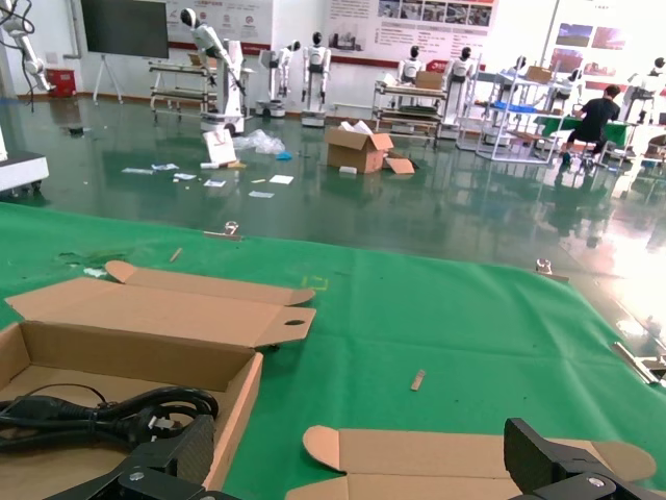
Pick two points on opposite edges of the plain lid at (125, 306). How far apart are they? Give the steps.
Real span: about 31.9 cm
Endpoints: (20, 294), (307, 329)
Apparent span = sqrt((307 - 20)^2 + (329 - 294)^2) = 289 px
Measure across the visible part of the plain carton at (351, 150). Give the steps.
Real span: about 58.9 cm
Endpoints: (327, 148), (383, 154)
Apparent span = sqrt((383 - 327)^2 + (154 - 148)^2) = 56 px
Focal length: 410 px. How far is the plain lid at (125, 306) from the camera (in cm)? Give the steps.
Depth = focal length * real span / apparent span = 410 * 31.9 / 289 = 45.3 cm
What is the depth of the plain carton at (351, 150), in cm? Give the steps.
Depth = focal length * real span / apparent span = 410 * 58.9 / 56 = 431.2 cm
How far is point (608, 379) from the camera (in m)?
0.469
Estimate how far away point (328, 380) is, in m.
0.435
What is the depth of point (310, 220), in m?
3.019
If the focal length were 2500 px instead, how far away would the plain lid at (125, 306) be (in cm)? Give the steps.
Depth = focal length * real span / apparent span = 2500 * 31.9 / 289 = 276.0 cm
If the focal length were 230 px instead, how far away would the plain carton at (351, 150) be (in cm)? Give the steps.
Depth = focal length * real span / apparent span = 230 * 58.9 / 56 = 241.9 cm
